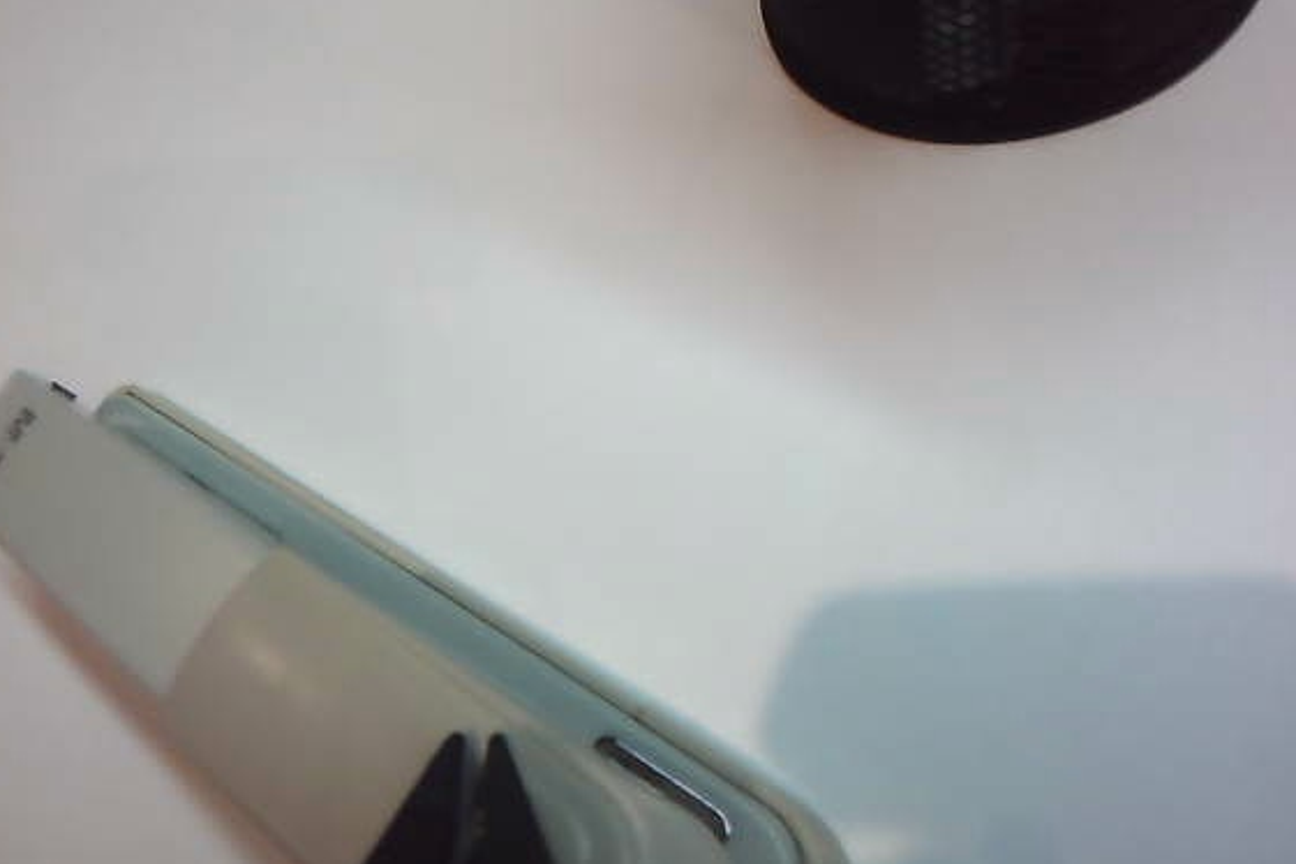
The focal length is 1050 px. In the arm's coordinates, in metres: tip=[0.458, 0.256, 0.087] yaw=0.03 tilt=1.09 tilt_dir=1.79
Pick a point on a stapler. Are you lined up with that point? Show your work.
Stapler: pixel (356, 673)
Going straight down, the gripper lands at: (534, 785)
Error right in the picture ≈ -0.021 m
Error up in the picture ≈ 0.012 m
Picture right, in the arm's axes = (cos(yaw), sin(yaw)) = (cos(0.03), sin(0.03)) = (1.000, 0.030)
Picture up, in the arm's axes = (-sin(yaw), cos(yaw)) = (-0.030, 1.000)
Move = error right × picture right + error up × picture up = -0.021 × (1.000, 0.030) + 0.012 × (-0.030, 1.000) = (-0.021, 0.011) m
Target = tip + move = (0.458, 0.256) + (-0.021, 0.011) = (0.437, 0.267) m
Distance to move = √((-0.021)² + 0.011²) = 0.024 m
Lined up (within 0.02 m)? 0.024 ≥ 0.02, so no
